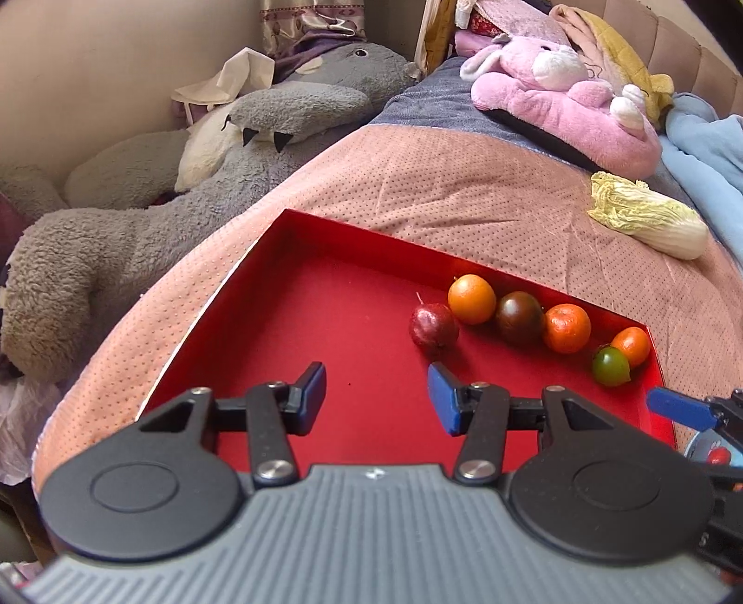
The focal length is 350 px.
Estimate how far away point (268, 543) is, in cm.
4.1
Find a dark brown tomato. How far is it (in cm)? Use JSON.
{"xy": [519, 317], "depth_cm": 22.6}
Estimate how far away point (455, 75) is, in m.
0.748
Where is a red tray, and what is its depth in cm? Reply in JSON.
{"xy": [325, 325], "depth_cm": 22.6}
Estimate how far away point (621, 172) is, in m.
0.421
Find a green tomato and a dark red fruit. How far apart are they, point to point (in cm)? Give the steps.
Green tomato: at (611, 366), depth ~ 21.5 cm
Dark red fruit: at (433, 324), depth ~ 20.9 cm
Difference across the image ~ 15.0 cm
Depth difference = 21.5 - 20.9 = 0.6 cm
Total distance = sqrt(difference across the image**2 + depth difference**2) = sqrt(15.0**2 + 0.6**2) = 15.0 cm
